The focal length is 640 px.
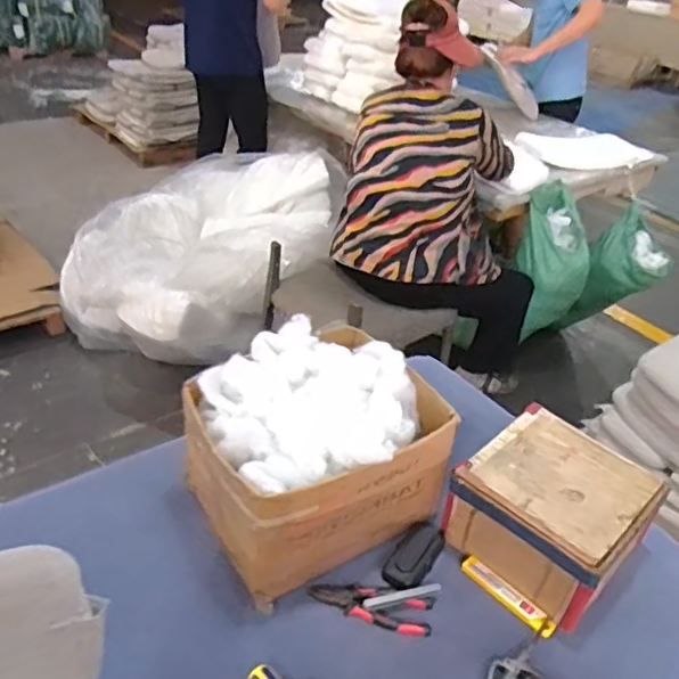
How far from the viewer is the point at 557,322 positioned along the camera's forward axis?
2481 millimetres

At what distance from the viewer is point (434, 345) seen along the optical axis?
7.129 ft

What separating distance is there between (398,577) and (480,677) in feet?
0.515

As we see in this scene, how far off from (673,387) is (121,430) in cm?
170.8

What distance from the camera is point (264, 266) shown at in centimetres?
208.6

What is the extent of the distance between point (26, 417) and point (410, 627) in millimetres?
1820

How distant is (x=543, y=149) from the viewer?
7.909 ft

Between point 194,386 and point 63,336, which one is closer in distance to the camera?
point 194,386

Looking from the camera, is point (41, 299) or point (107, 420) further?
point (41, 299)

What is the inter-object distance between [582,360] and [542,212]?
768mm

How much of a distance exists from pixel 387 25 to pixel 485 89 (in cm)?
52.3

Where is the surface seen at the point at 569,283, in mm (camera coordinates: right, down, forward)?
(791, -194, 2222)

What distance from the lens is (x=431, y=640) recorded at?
2.583 ft

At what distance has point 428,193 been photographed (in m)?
1.838

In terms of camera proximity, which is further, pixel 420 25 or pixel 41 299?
pixel 41 299

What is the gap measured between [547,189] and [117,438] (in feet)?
5.542

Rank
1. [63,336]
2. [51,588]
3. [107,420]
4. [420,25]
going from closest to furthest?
[51,588]
[420,25]
[107,420]
[63,336]

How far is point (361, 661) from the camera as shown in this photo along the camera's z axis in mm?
768

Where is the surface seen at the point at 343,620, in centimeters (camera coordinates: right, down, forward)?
(0.5, 34.9, 80.2)

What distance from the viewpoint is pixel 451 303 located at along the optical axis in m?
2.318

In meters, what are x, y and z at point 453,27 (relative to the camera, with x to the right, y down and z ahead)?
(0.321, -0.873, 1.806)

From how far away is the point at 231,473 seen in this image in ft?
2.438

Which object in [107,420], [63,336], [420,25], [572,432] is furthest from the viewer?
[63,336]
